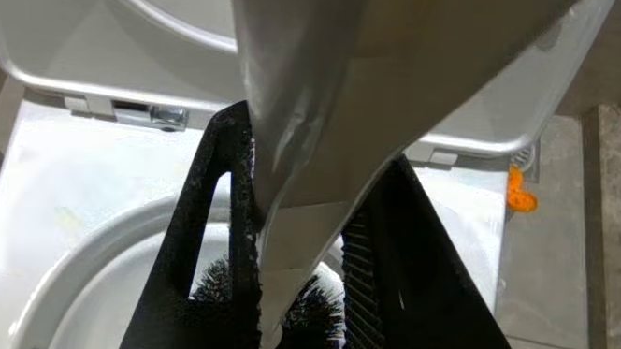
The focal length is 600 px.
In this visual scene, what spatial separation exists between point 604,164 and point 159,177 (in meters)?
0.716

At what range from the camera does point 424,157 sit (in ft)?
1.583

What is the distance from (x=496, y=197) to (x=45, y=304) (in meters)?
0.361

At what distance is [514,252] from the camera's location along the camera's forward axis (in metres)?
0.929

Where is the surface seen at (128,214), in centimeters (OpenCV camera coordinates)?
(-14.6, 3.2, 46.8)

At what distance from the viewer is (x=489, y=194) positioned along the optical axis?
495mm

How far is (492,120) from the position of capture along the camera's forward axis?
43.8 centimetres

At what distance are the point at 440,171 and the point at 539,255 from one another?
500 millimetres

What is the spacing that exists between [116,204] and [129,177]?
2.5 centimetres

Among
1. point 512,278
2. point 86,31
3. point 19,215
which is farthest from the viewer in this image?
point 512,278

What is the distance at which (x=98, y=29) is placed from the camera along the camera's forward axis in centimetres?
39.7

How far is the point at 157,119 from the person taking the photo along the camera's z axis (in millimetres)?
483

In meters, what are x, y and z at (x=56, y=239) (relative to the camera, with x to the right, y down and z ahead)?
(-0.199, 0.051, 0.452)

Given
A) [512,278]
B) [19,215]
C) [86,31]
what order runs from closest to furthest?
[86,31]
[19,215]
[512,278]

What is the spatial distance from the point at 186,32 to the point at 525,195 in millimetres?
433

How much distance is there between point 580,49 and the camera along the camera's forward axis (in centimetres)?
37.6

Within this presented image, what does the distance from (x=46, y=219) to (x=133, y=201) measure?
0.070 metres

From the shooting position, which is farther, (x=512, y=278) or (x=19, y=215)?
(x=512, y=278)

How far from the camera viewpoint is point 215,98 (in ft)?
1.477

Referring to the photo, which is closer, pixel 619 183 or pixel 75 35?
pixel 75 35

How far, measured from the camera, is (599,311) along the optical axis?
869 millimetres

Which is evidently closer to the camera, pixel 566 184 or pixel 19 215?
pixel 19 215

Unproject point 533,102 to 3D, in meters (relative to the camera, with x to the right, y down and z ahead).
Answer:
(0.146, -0.048, 0.417)
